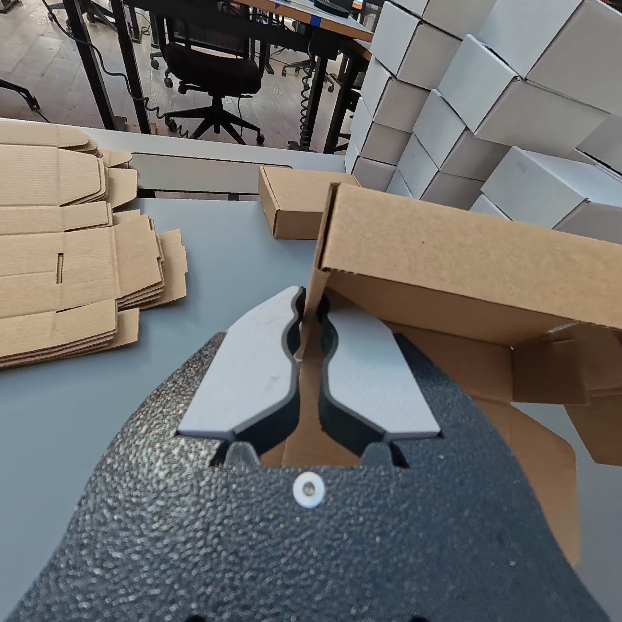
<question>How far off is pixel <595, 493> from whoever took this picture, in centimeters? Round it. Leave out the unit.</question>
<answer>25</answer>
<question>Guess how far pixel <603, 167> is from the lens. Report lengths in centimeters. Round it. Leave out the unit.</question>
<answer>34</answer>
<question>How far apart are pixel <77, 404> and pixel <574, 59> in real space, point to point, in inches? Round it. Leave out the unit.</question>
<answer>20</answer>
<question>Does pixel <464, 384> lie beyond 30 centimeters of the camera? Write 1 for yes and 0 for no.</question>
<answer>0</answer>
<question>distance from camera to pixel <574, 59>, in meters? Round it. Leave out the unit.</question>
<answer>0.24</answer>
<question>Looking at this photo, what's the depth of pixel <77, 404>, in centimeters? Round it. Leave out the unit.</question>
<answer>19</answer>
